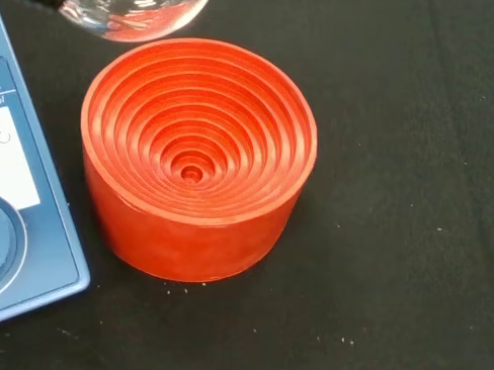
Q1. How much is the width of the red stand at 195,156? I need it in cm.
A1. 9.0 cm.

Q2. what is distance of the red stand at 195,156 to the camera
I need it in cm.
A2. 28.3 cm.

